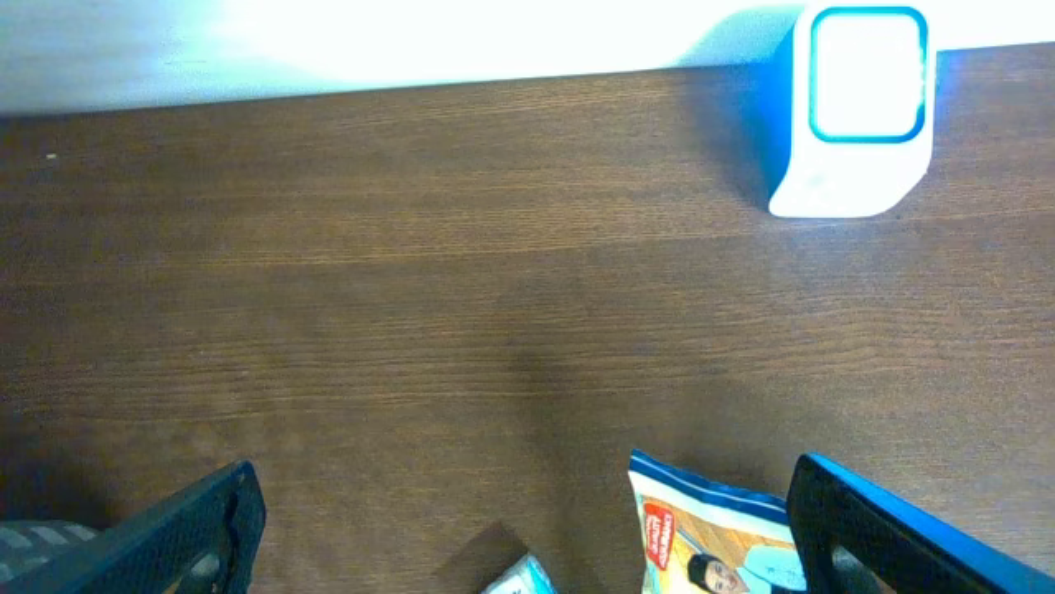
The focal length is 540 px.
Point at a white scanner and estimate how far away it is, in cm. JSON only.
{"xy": [858, 108], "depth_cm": 33.8}
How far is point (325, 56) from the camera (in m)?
0.399
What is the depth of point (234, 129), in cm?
42.7
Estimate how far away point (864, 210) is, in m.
0.384
